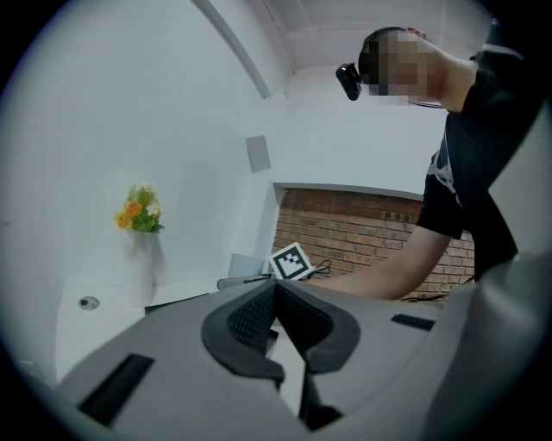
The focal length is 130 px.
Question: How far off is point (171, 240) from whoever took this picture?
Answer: 44.4 cm

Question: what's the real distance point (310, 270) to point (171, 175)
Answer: 57.1 cm

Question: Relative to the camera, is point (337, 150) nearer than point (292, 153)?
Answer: yes

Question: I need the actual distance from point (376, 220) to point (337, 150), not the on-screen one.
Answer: 48.8 cm

